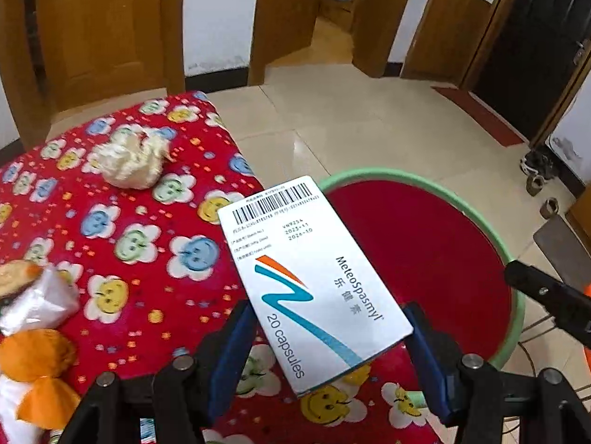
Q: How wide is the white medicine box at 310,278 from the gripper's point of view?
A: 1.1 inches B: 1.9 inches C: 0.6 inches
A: B
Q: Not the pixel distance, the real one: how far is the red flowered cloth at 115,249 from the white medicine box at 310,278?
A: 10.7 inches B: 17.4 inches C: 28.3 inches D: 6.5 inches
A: D
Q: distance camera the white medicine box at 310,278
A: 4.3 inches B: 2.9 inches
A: A
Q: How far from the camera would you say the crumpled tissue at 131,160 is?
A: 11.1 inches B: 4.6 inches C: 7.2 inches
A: C
